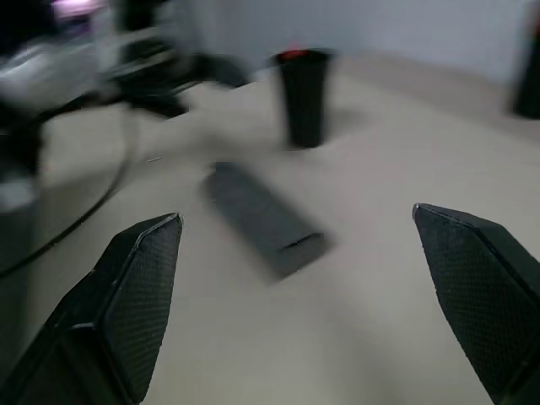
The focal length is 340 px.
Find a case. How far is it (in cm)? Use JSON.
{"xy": [266, 217], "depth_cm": 32.0}
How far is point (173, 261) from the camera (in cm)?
9.1
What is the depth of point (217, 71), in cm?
33.7
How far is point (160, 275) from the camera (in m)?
0.08
